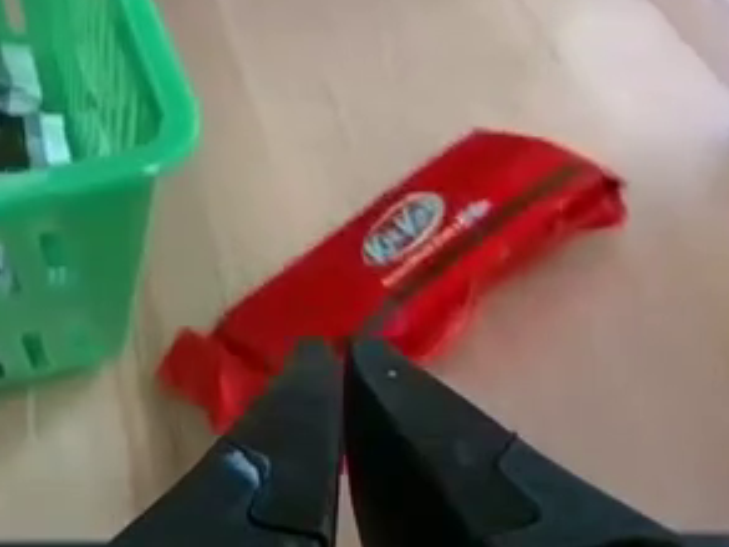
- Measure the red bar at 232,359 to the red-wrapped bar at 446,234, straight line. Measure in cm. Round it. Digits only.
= 4
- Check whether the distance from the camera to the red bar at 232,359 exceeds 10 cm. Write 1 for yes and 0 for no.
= 1
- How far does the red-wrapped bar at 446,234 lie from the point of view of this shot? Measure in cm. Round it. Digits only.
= 14
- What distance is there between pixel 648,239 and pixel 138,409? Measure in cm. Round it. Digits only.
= 10
